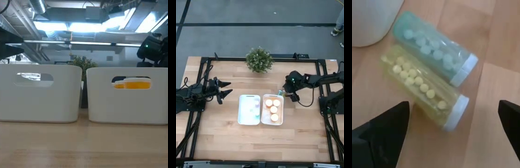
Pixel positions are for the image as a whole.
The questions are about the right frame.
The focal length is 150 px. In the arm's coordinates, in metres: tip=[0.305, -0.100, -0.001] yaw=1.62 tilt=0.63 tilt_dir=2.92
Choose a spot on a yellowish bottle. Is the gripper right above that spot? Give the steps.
Yellowish bottle: at (426, 86)
Where the gripper would land: (456, 110)
Gap right in the picture ≈ -0.023 m
Gap up in the picture ≈ 0.015 m
Picture right, in the arm's axes = (cos(yaw), sin(yaw)) = (cos(1.62), sin(1.62)) = (-0.049, 0.999)
Picture up, in the arm's axes = (-sin(yaw), cos(yaw)) = (-0.999, -0.049)
Move = gap right * picture right + gap up * picture up = -0.023 * (-0.049, 0.999) + 0.015 * (-0.999, -0.049) = (-0.014, -0.024) m
New position = tip + move = (0.305, -0.100) + (-0.014, -0.024) = (0.291, -0.124) m
Length of the move = sqrt((-0.014)^2 + (-0.024)^2) = 0.028 m
Lined up (within 0.02 m)? 0.028 >= 0.02, so no
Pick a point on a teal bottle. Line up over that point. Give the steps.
Teal bottle: at (432, 46)
Where the gripper would land: (456, 110)
Gap right in the picture ≈ -0.020 m
Gap up in the picture ≈ 0.045 m
Picture right, in the arm's axes = (cos(yaw), sin(yaw)) = (cos(1.62), sin(1.62)) = (-0.049, 0.999)
Picture up, in the arm's axes = (-sin(yaw), cos(yaw)) = (-0.999, -0.049)
Move = gap right * picture right + gap up * picture up = -0.020 * (-0.049, 0.999) + 0.045 * (-0.999, -0.049) = (-0.044, -0.022) m
New position = tip + move = (0.305, -0.100) + (-0.044, -0.022) = (0.261, -0.122) m
Length of the move = sqrt((-0.044)^2 + (-0.022)^2) = 0.049 m
Lined up to begin with (within 0.02 m)? 0.049 >= 0.02, so no
